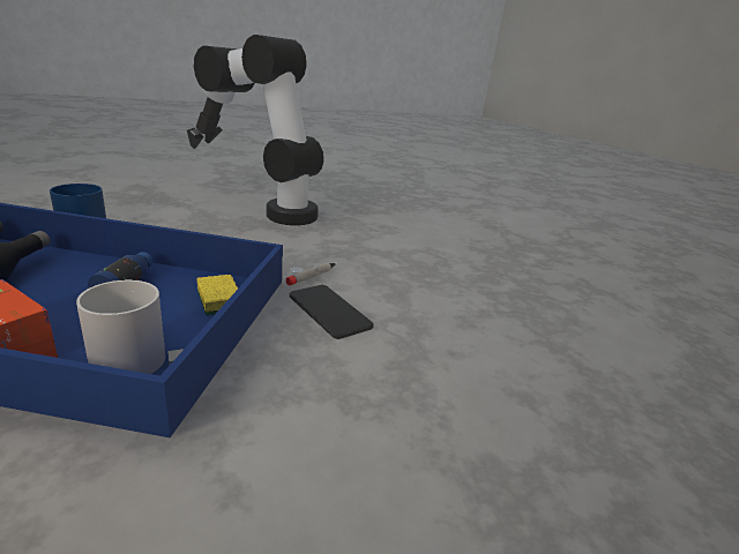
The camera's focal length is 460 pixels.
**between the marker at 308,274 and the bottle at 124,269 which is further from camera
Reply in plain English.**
Comparing the marker at 308,274 with the bottle at 124,269, the object at greater depth is the marker.

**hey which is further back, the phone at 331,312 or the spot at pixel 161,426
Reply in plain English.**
When the phone at 331,312 and the spot at pixel 161,426 are compared by camera distance, the farther is the phone at 331,312.

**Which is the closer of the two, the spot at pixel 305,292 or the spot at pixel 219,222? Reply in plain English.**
Between the spot at pixel 305,292 and the spot at pixel 219,222, the one that comes first in depth is the spot at pixel 305,292.

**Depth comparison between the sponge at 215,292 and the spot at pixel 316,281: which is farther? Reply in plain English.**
When the sponge at 215,292 and the spot at pixel 316,281 are compared by camera distance, the farther is the spot at pixel 316,281.

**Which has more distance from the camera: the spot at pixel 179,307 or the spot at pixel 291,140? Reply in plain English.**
Of the spot at pixel 291,140 and the spot at pixel 179,307, the one with the larger depth is the spot at pixel 291,140.

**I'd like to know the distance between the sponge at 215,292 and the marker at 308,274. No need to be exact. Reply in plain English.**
The straight-line distance between the sponge at 215,292 and the marker at 308,274 is 19 cm.

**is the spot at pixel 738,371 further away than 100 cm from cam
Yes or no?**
No

